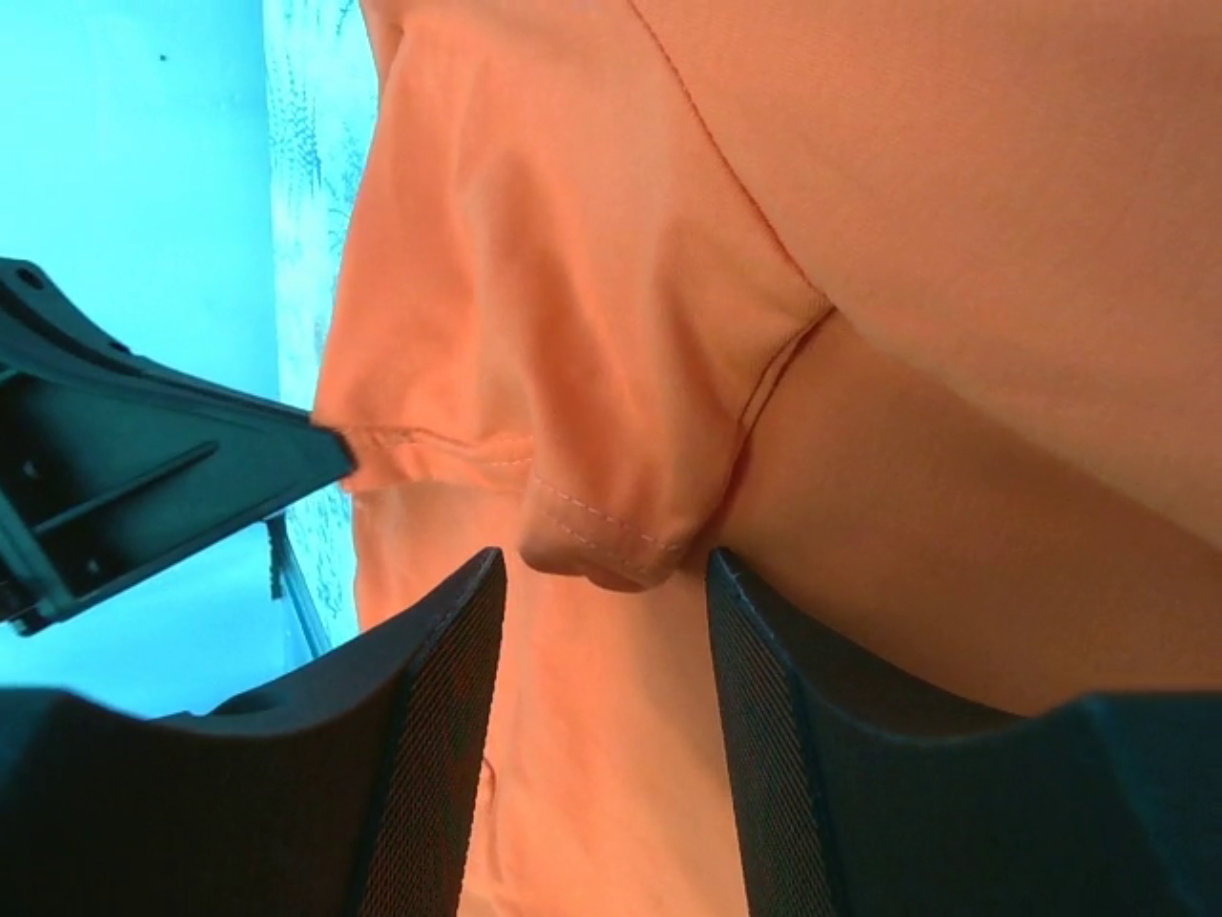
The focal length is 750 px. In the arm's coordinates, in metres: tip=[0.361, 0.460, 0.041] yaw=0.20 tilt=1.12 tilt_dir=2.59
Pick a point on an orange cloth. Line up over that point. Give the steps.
Orange cloth: pixel (596, 371)
Going straight down, the gripper lands at: (604, 563)
Gap right in the picture ~ -0.010 m
Gap up in the picture ~ 0.037 m
Picture right, in the arm's axes = (cos(yaw), sin(yaw)) = (cos(0.20), sin(0.20)) = (0.980, 0.199)
Picture up, in the arm's axes = (-sin(yaw), cos(yaw)) = (-0.199, 0.980)
Move = gap right * picture right + gap up * picture up = -0.010 * (0.980, 0.199) + 0.037 * (-0.199, 0.980) = (-0.017, 0.034) m
New position = tip + move = (0.361, 0.460) + (-0.017, 0.034) = (0.344, 0.494) m
Length of the move = sqrt((-0.017)**2 + 0.034**2) = 0.038 m
Lined up to begin with (within 0.02 m)? 0.038 >= 0.02, so no
